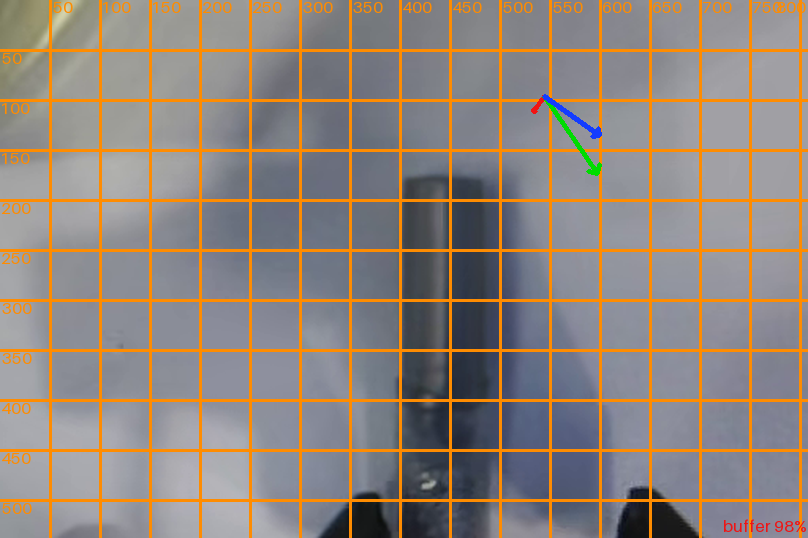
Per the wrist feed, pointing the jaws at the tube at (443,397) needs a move up.
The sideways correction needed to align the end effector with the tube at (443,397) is 0.8 cm to the left.
